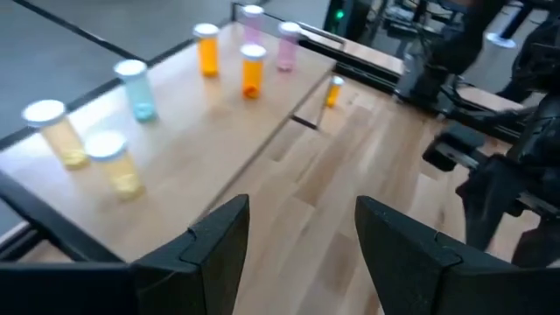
Q1. Suppose a gust pushed the pink bottle at 249,13 rightward in the camera's view. Would that bring it nearer to the white cap at 44,113 side to side?
A1. no

Q2. Listing the white cap at 44,113 and the pink bottle at 249,13 by position from left to right, someone accidentally reversed the order. Which ended up last, the white cap at 44,113 or the pink bottle at 249,13?
A2. the white cap

Q3. If the screen darkens row by row starting at the bottom, which of the white cap at 44,113 or the pink bottle at 249,13 goes dark first?
A3. the white cap

Q4. For an observer way out past the pink bottle at 249,13 and the white cap at 44,113, facing the camera, which would be the background object, the pink bottle at 249,13 or the white cap at 44,113?
A4. the white cap

